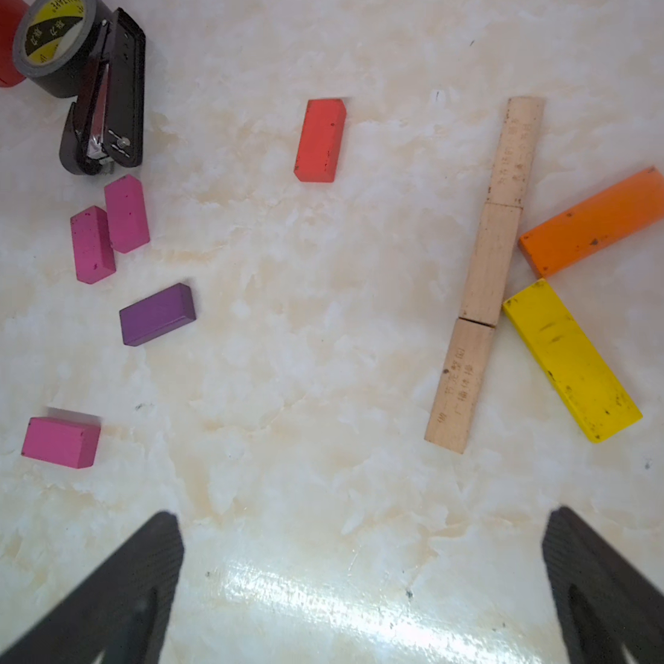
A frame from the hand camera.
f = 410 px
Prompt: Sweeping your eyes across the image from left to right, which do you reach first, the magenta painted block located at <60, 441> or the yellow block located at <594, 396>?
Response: the magenta painted block

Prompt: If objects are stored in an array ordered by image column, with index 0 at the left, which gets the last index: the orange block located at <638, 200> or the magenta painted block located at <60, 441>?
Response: the orange block

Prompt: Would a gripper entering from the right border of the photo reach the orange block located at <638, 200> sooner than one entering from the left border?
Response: yes

